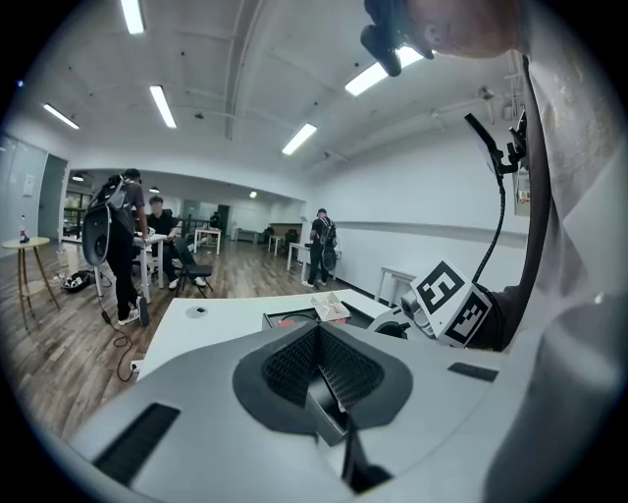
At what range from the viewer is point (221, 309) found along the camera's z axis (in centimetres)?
39.3

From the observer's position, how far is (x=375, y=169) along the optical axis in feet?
8.818

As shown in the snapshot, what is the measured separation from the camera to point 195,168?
113.03 inches

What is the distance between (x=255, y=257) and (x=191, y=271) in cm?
307.4

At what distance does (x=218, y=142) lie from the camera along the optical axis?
301.3 cm

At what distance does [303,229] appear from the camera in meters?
4.852

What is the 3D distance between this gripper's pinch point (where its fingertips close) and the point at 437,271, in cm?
15.0

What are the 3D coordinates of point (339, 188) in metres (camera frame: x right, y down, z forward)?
(0.573, -1.548, 3.571)

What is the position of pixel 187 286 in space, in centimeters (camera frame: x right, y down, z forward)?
(-190.2, 55.1, 176.1)

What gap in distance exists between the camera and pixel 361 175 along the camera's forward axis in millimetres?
2975

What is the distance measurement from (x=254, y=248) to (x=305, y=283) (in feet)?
12.319

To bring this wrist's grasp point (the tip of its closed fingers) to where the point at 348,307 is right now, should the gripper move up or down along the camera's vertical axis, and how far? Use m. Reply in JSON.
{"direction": "down", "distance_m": 0.112}

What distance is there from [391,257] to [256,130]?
4.122 meters

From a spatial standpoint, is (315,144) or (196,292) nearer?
(196,292)

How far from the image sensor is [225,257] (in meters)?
3.743

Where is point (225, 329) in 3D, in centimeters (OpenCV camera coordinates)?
(-23.2, 20.5, 31.6)

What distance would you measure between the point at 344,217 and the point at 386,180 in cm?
122.8

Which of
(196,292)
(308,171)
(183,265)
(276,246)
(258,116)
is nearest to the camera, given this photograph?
(183,265)

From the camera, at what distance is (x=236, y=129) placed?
281.4 centimetres

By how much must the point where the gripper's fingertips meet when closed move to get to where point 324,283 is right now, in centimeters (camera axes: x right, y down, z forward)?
(16.6, 69.4, 307.6)

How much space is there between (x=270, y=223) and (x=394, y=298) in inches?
207.69

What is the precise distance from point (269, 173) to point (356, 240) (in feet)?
10.141

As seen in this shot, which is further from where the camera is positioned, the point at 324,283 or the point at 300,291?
the point at 324,283

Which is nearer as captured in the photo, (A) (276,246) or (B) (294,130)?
(B) (294,130)

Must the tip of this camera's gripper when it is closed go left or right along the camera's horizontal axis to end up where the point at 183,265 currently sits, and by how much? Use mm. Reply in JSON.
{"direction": "left", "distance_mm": 1486}

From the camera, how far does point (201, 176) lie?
3001 millimetres

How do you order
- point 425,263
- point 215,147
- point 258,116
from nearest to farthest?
point 425,263, point 258,116, point 215,147
